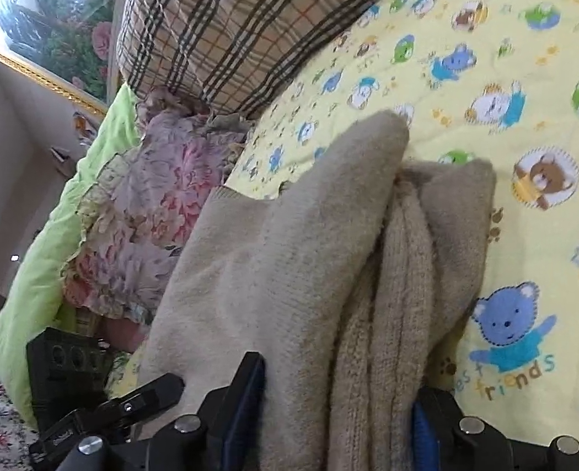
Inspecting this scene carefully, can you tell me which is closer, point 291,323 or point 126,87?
point 291,323

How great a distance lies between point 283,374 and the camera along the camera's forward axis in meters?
0.098

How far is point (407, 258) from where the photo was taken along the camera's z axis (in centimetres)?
11.2

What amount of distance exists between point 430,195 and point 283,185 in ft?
0.662

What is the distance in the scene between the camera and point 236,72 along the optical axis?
493 mm

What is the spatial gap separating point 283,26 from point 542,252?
1.359 ft

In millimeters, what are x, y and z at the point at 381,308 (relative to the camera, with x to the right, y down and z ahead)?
(29, 23, 104)

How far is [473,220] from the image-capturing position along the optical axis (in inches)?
4.93

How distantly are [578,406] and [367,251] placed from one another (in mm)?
89

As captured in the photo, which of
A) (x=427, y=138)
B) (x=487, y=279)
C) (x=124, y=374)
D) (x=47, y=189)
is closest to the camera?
(x=487, y=279)

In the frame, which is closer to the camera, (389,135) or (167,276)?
(389,135)

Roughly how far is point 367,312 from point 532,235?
0.239 feet

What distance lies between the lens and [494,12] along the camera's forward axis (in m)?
0.155

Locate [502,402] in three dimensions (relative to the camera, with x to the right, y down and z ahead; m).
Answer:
(0.070, 0.054, 0.086)

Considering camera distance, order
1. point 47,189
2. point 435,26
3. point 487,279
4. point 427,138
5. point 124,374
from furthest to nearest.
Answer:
point 47,189 → point 124,374 → point 435,26 → point 427,138 → point 487,279

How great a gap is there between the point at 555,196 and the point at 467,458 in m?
0.103

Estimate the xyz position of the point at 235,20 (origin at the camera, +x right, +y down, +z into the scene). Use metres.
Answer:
(-0.081, -0.293, 0.393)

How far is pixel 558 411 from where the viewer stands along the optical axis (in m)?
0.069

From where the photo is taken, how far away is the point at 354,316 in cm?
10.4

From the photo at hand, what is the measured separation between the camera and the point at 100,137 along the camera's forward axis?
0.708 m

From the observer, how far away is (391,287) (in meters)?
0.107

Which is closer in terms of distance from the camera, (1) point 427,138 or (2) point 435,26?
(1) point 427,138

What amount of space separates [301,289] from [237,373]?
3.5 cm
